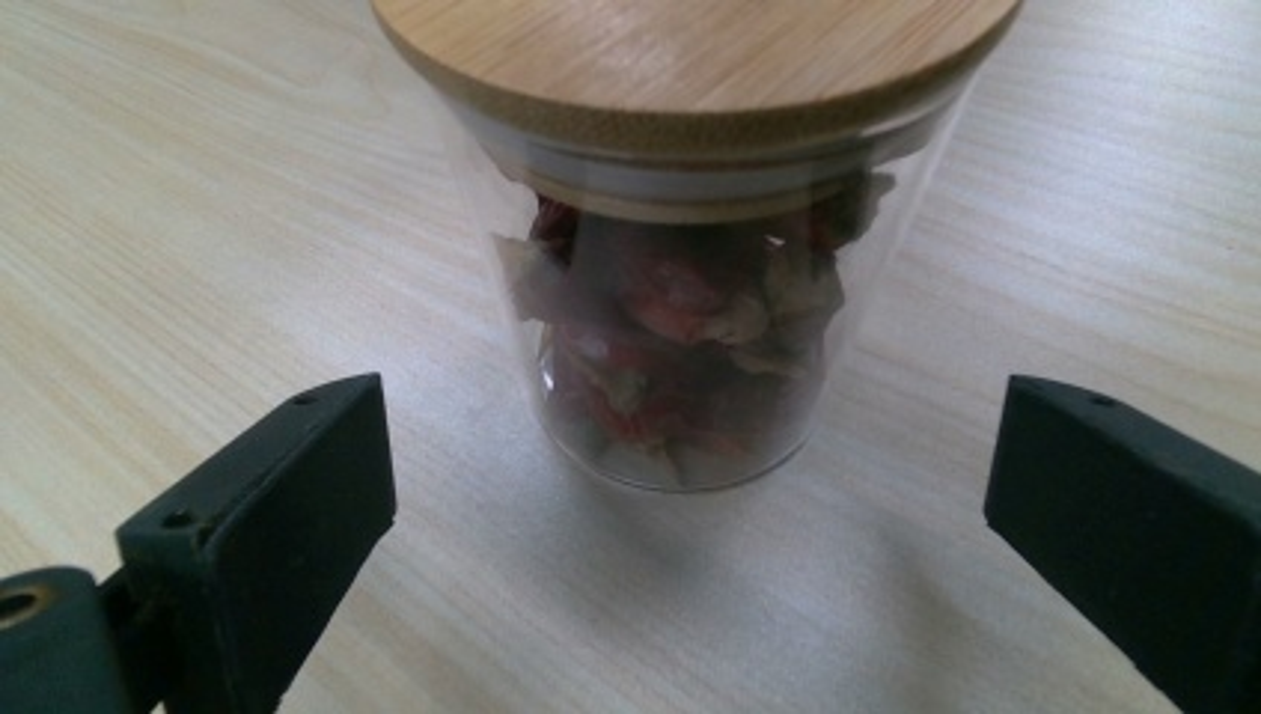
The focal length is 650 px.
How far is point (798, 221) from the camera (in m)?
0.07
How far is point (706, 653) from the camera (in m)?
0.11
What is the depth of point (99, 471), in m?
0.13
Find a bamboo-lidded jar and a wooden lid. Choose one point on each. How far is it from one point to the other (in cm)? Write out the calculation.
Bamboo-lidded jar: pixel (697, 156), depth ≈ 5.3 cm
Wooden lid: pixel (658, 78), depth ≈ 5.2 cm
Offset across the image ≈ 0.7 cm
Depth offset = 5.3 − 5.2 = 0.1 cm
Total distance = √(offset across the image² + depth offset²) = √(0.7² + 0.1²) = 0.7 cm
